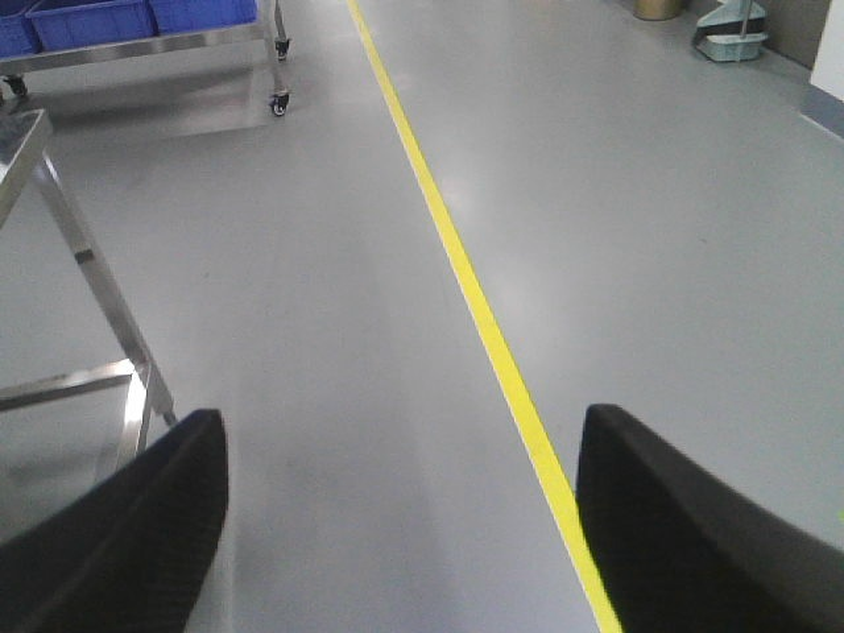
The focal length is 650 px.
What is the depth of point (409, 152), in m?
2.478
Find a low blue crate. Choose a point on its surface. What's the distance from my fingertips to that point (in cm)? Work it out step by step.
Where the fingertips would meet: pixel (408, 451), depth: about 12.0 cm
Low blue crate: pixel (66, 23), depth: about 259.9 cm
Ahead = object depth - fingertip depth = 259.9 - 12.0 = 247.9 cm
Right of the fingertips: about -134.9 cm
Down from the fingertips: about -108.2 cm
Distance = sqrt(ahead^2 + right^2 + down^2) = sqrt(247.9^2 + (-134.9)^2 + (-108.2)^2) = 302.3 cm
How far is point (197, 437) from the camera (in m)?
0.103
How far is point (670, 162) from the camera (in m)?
2.232
